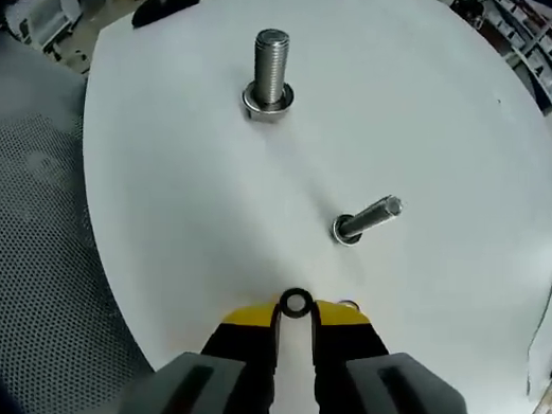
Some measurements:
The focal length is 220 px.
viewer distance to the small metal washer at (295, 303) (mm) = 123
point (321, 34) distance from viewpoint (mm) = 199
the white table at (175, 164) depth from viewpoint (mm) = 144
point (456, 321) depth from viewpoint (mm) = 121
